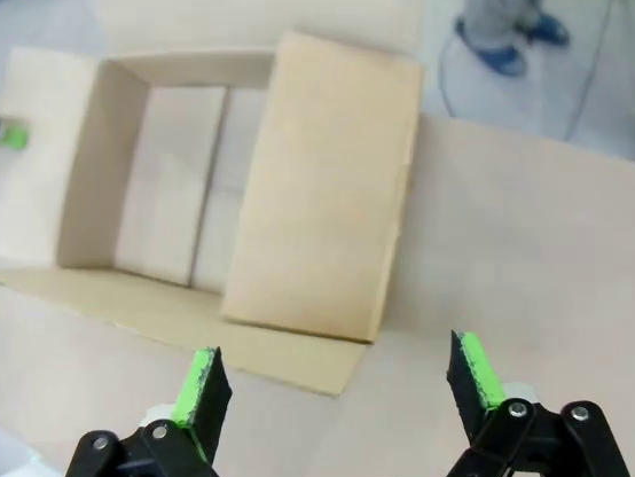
(1) Distance of the spot at <77, 213> relative to the spot at <490, 118> in centimetres? Format: JSON
Solution: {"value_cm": 120.6}
(2) distance from camera to the spot at <490, 118> in centimetres? Format: JSON
Solution: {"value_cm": 122.7}
(3) Which of the two, the spot at <77, 213> or the spot at <316, 177>, is further from the camera? Format: JSON
Solution: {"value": "spot at <77, 213>"}
